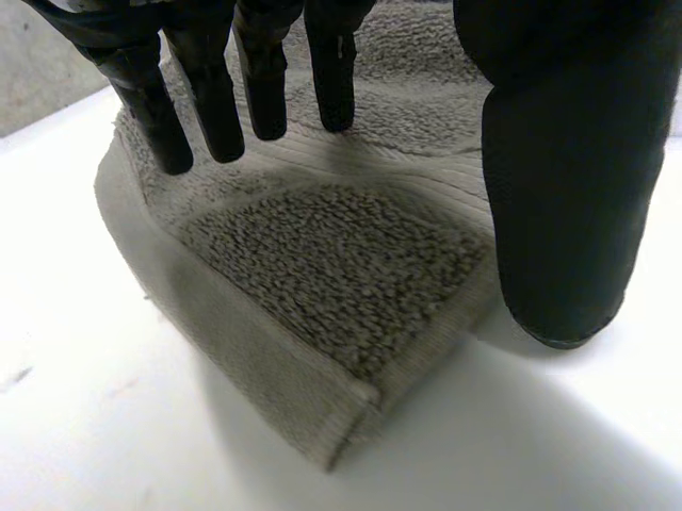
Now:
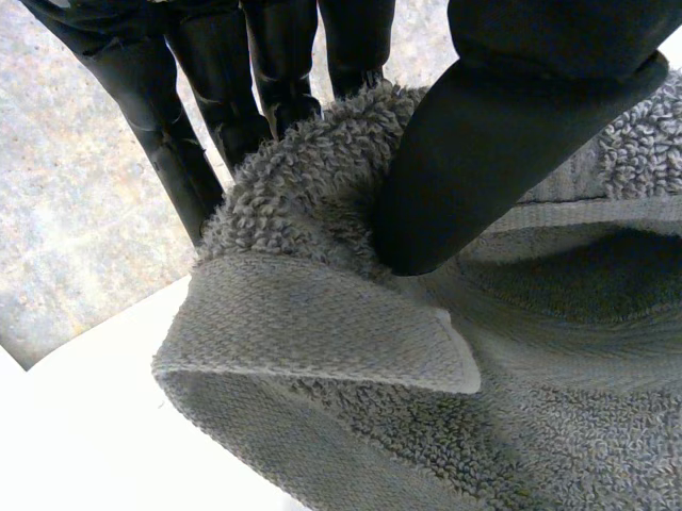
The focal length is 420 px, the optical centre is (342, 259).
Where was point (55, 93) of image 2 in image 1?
out of view
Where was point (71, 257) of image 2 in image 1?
out of view
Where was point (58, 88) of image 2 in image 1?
out of view
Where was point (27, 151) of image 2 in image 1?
out of view
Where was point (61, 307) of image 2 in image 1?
out of view
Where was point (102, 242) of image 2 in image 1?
out of view
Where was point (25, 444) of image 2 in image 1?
out of view
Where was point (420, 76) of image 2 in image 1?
out of view
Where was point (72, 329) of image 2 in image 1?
out of view
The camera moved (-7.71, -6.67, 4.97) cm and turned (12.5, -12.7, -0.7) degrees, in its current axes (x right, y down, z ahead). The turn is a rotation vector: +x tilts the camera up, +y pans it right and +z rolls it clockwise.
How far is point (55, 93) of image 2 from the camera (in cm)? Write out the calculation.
In image 1: out of view, so can't triangulate
Depth ~ 52.8 cm
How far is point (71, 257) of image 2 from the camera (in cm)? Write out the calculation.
In image 1: out of view, so can't triangulate
Depth ~ 58.1 cm
